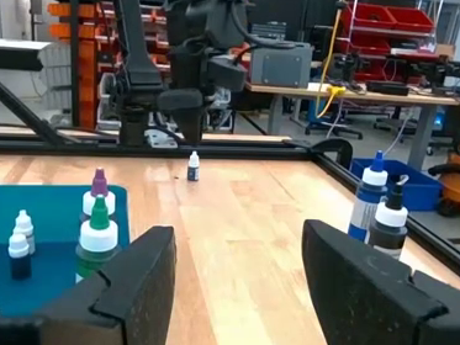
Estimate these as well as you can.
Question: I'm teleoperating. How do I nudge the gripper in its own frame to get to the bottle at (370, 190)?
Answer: 19.6 centimeters to the right; 14.1 centimeters down; 34.8 centimeters forward.

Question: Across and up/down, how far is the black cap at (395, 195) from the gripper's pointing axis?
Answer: 17.7 centimeters to the right; 10.5 centimeters down.

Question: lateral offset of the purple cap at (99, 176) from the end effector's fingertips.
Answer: 9.9 centimeters to the left.

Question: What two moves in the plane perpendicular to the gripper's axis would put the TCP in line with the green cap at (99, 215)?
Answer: 8.6 centimeters to the left; 8.1 centimeters down.

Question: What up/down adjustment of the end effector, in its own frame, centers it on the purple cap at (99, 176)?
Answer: 7.5 centimeters down.

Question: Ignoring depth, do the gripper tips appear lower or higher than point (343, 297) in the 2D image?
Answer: Higher.

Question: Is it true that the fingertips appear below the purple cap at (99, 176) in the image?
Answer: Yes.

